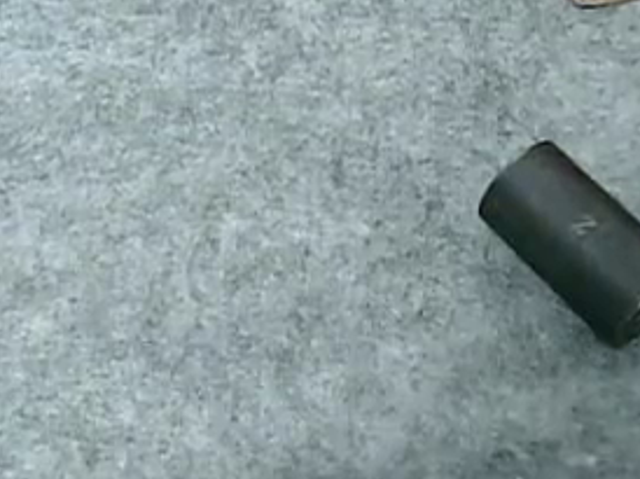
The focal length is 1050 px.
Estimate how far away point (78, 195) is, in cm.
20.3
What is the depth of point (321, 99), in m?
0.21
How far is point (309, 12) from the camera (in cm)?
21.9
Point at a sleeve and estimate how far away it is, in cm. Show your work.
Location: (587, 239)
Endpoints: (543, 282), (621, 204)
Size in pixels = sqrt((621 - 543)**2 + (282 - 204)**2) = 110 px
Real size ~ 1.8 cm
Depth = focal length * real size / size in pixels = 1050 * 1.8 / 110 = 17.2 cm
